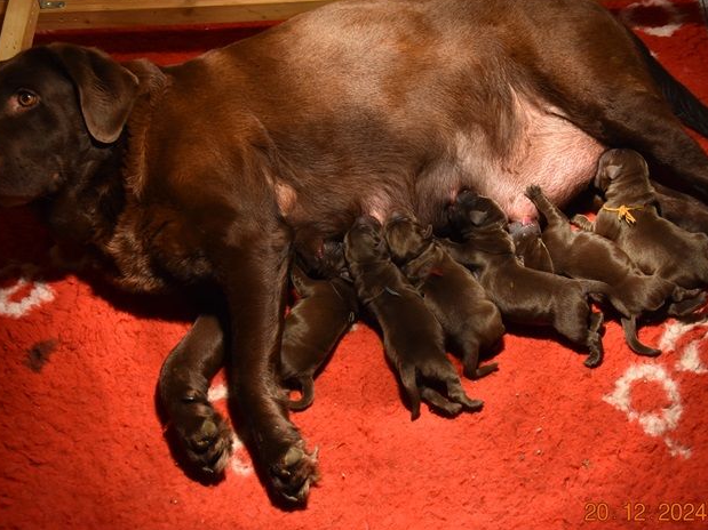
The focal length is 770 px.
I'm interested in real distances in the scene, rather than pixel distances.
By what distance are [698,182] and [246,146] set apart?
5.06ft

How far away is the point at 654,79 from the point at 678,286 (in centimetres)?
88

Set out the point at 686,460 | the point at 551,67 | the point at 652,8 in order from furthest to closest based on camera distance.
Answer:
1. the point at 652,8
2. the point at 551,67
3. the point at 686,460

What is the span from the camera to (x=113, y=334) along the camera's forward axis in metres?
2.78

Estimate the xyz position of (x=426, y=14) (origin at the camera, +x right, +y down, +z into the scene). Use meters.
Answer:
(0.25, -0.88, 2.73)

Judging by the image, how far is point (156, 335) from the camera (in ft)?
9.10

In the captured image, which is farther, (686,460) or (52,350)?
(52,350)

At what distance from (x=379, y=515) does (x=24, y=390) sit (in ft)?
4.28

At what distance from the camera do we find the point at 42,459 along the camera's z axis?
8.23ft

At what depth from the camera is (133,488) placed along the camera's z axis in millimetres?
2428

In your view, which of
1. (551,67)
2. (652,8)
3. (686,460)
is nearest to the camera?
(686,460)

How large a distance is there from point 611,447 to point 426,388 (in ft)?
1.92

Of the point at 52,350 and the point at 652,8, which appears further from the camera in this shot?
the point at 652,8

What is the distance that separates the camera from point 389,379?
2.59 meters

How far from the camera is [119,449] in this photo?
252 cm

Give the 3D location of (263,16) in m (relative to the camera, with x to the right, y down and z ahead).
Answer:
(-0.38, -1.04, 3.24)

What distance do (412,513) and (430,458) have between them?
0.59ft

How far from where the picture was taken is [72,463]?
2498mm

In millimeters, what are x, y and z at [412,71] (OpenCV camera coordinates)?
(200, -666, 2661)

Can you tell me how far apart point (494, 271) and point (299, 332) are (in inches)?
26.2

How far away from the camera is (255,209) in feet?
8.09

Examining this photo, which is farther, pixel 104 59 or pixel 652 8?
pixel 652 8

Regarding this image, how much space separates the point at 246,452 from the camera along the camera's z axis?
247 centimetres
